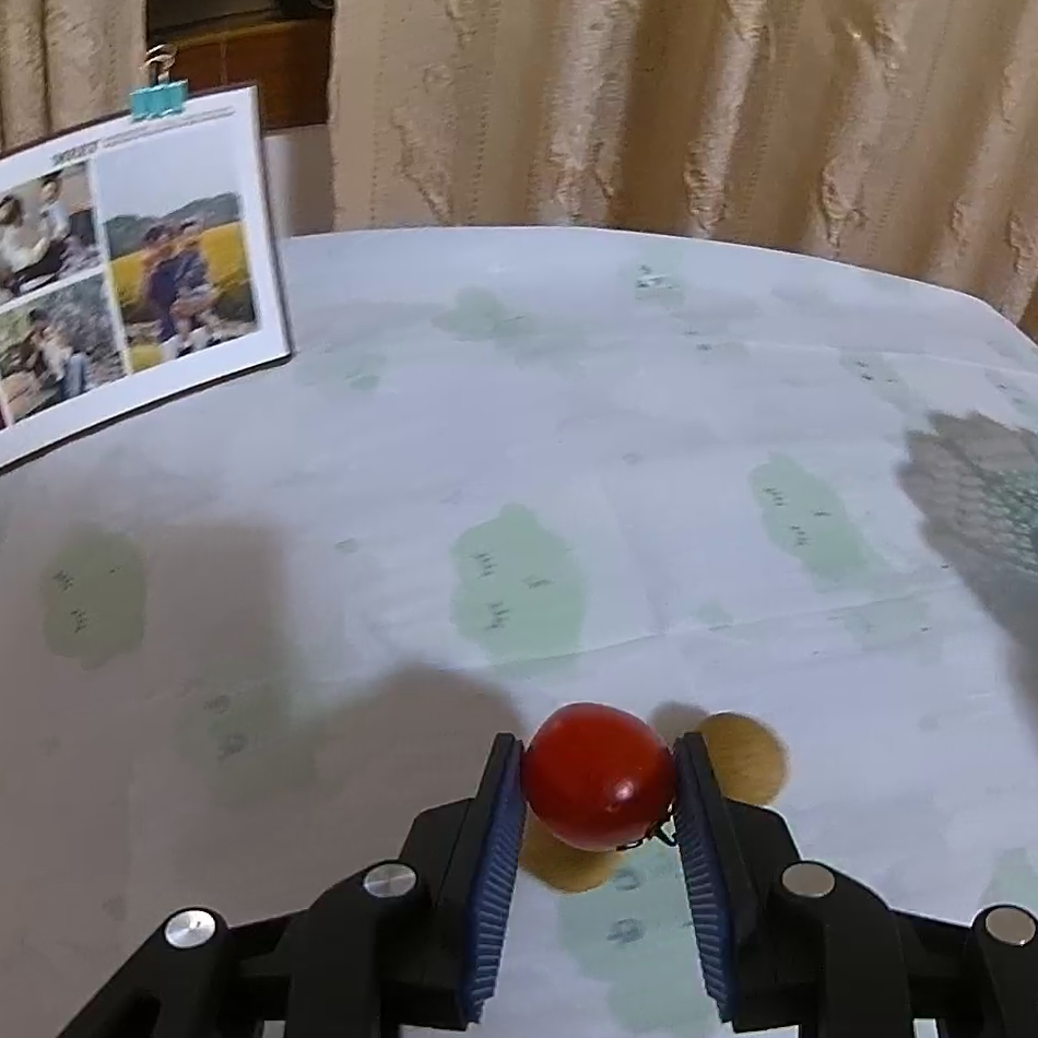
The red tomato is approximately 0.027 m in width.
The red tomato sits 0.108 m from the camera.
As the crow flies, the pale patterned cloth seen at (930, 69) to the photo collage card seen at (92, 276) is 0.867 m.
